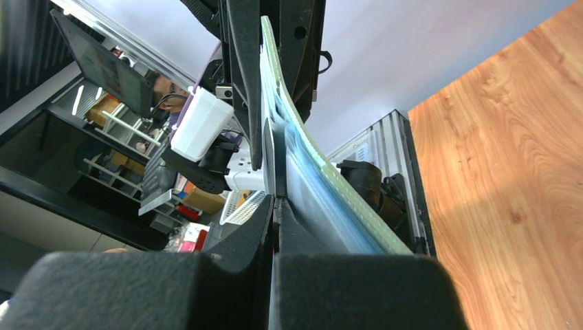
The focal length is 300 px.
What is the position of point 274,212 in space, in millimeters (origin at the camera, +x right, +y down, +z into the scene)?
(-6, 20, 118)

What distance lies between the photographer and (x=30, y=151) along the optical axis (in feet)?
12.396

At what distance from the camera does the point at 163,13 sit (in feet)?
2.096

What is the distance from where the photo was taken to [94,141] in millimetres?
4196

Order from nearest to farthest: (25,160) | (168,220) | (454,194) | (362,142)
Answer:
(454,194) → (362,142) → (25,160) → (168,220)

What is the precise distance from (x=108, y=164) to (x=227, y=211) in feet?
13.197

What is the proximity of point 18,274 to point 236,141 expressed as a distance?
14.204 feet

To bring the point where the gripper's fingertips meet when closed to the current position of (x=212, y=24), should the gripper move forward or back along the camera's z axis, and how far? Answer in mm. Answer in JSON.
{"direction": "forward", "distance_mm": 134}

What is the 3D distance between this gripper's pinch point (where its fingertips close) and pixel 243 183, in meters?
0.371

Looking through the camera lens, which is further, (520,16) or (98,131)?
(98,131)

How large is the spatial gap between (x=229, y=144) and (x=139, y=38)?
38.8 cm

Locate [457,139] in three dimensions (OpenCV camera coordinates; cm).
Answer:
(30.3, -4.3, 52.9)

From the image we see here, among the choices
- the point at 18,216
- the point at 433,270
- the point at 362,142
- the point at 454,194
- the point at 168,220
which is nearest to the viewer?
the point at 433,270

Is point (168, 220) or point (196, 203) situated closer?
point (196, 203)

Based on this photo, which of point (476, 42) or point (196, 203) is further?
point (196, 203)

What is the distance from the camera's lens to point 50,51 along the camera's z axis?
12.024ft

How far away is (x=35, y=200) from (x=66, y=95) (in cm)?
145.1

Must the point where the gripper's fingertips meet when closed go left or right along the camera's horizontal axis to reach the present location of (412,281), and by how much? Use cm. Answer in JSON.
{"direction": "right", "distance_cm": 1.9}

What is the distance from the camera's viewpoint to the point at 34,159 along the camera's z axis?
12.440ft

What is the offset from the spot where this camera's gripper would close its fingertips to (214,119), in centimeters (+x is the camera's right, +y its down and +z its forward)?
(-9.4, -7.8, 24.6)

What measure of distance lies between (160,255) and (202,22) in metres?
0.300

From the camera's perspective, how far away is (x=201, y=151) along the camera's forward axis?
463 millimetres

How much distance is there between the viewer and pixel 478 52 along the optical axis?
1.979 feet

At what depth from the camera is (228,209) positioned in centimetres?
105.0

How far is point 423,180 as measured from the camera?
540 mm

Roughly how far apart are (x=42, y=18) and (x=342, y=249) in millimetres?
4527

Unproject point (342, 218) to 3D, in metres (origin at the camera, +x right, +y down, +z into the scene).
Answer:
(0.018, 0.019, 0.102)
